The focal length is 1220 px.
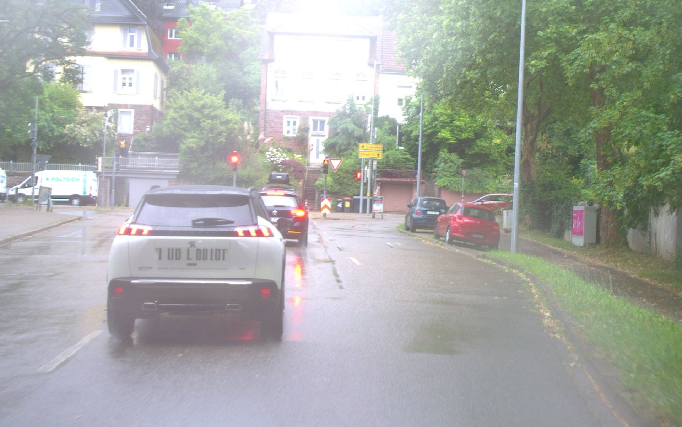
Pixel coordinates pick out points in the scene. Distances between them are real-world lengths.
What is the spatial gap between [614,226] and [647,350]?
3120 cm

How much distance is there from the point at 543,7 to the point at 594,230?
50.8 feet

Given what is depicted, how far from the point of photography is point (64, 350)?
11.2m

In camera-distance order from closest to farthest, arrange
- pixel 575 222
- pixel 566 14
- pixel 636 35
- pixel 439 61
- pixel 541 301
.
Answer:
pixel 541 301 < pixel 636 35 < pixel 566 14 < pixel 439 61 < pixel 575 222

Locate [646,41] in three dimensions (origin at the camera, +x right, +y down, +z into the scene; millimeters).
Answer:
(8745, -4736, 34610)

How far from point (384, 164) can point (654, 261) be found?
35.6 meters

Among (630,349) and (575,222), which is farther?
(575,222)

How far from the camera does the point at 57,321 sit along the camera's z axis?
11.3 meters

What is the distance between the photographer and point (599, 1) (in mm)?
34624

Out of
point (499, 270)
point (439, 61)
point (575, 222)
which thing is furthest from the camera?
point (575, 222)

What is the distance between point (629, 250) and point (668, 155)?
1198cm

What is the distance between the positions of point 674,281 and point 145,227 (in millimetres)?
23393

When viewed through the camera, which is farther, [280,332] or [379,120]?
[379,120]

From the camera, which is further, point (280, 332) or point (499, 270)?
point (499, 270)

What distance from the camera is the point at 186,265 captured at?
11.4 metres

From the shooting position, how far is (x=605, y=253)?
4026 cm

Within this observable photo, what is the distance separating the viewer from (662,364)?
9.36 m

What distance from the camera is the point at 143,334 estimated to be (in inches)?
452

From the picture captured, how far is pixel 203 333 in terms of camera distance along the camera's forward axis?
1148 cm

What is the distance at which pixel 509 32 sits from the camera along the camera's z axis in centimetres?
3873

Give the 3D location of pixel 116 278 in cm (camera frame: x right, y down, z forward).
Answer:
(-209, 65, 1148)

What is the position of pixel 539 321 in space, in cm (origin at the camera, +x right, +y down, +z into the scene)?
(248, 138, 1503)

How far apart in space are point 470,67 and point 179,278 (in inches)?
1070
